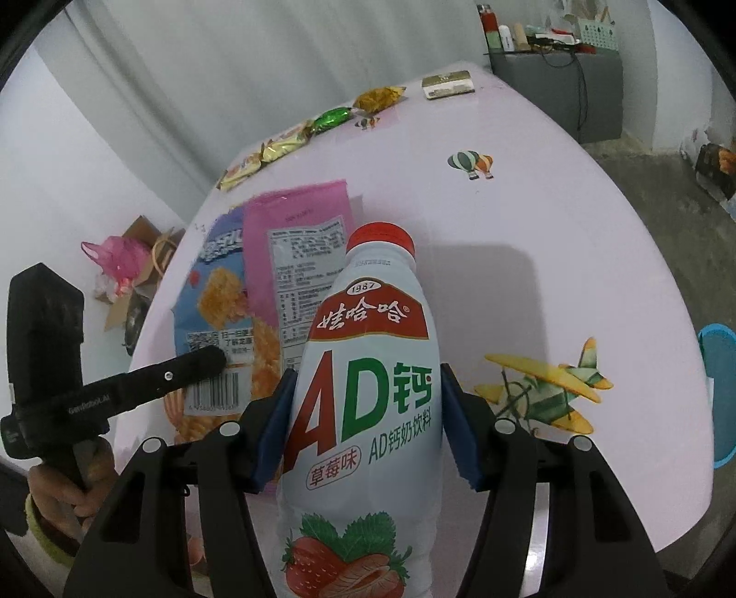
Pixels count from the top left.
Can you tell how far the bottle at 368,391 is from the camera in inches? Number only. 3.4
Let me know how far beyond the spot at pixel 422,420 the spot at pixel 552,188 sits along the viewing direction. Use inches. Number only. 3.2
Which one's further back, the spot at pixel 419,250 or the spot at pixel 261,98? spot at pixel 261,98
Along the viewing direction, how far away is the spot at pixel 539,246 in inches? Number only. 6.0
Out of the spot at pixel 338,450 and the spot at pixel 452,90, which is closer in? spot at pixel 338,450
